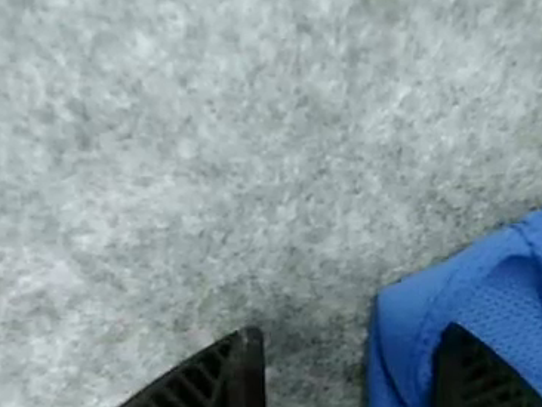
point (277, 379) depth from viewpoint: 5.1 inches
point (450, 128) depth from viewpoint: 4.5 inches
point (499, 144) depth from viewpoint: 4.6 inches
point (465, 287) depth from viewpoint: 4.4 inches
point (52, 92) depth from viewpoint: 4.4 inches
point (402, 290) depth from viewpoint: 4.6 inches
